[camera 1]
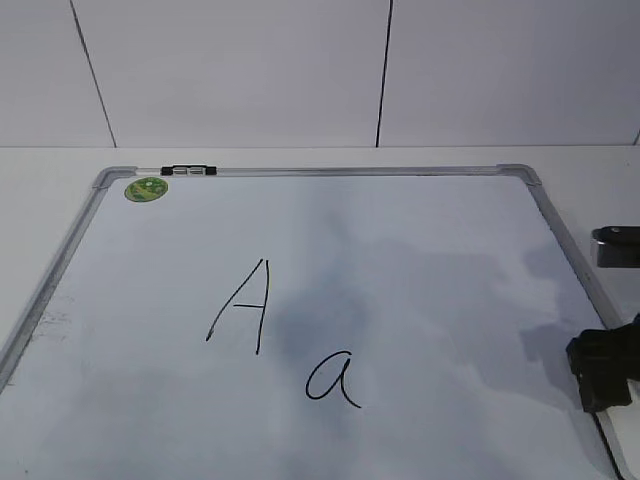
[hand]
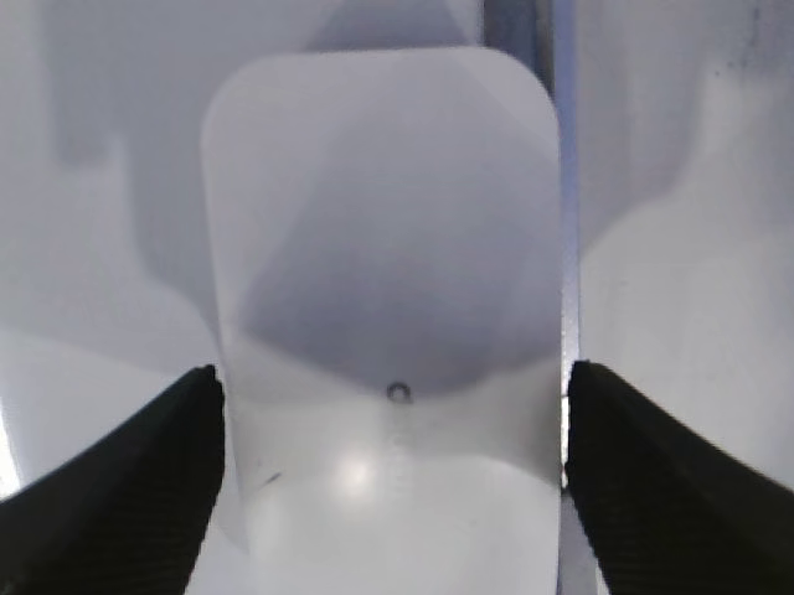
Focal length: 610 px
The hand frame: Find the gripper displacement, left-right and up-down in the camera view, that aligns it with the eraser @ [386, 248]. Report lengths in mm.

left 1; up 31

